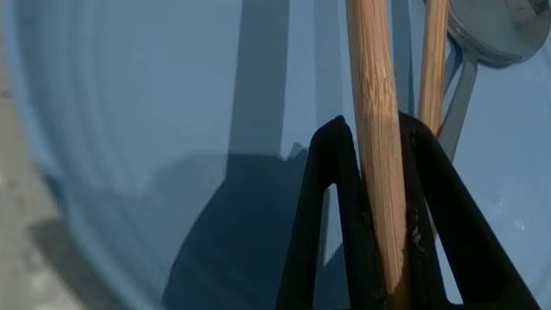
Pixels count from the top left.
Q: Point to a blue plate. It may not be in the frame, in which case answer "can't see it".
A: [143, 102]
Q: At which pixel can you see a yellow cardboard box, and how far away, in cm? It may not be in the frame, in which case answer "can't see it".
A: can't see it
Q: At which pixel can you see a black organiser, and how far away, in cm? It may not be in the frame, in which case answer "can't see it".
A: can't see it
